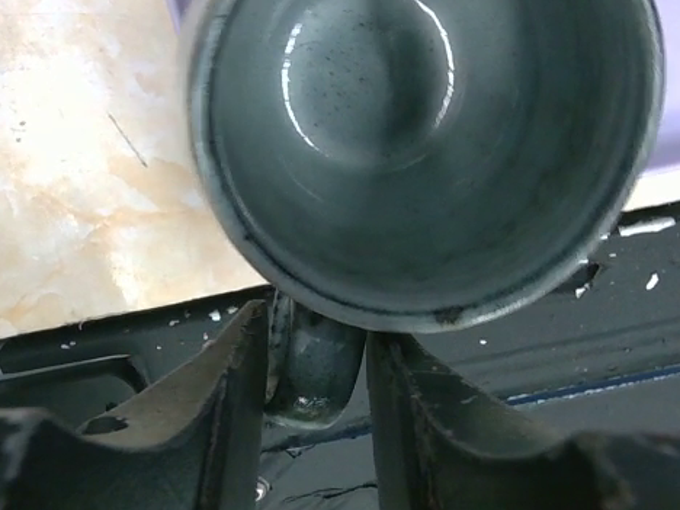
Query: From the camera, how far is the spot at (144, 275) (cm)?
Result: 19.4 cm
Query: Distance of the spot at (295, 339) from camera < 20 cm? (yes/no)
Result: Yes
Query: What is the depth value of the spot at (214, 487) (cm)?
Result: 7.4 cm
Query: Give me the range from the camera to the spot at (443, 304). Report lengths in cm.
Result: 11.2 cm
Query: Is it more than 7.5 cm from the camera to the spot at (183, 212)? (yes/no)
Result: Yes
